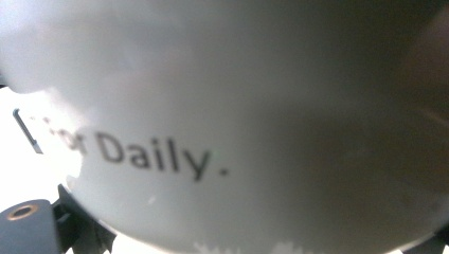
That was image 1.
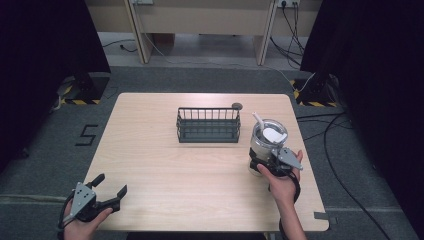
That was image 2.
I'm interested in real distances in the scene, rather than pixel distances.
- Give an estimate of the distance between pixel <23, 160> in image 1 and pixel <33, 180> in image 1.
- ~0.053 m
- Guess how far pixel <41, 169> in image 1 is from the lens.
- ~0.274 m
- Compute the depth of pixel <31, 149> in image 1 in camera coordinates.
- ~0.312 m
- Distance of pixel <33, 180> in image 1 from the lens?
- ~0.259 m
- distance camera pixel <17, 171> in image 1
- ~0.273 m
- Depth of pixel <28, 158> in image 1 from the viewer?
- ~0.295 m
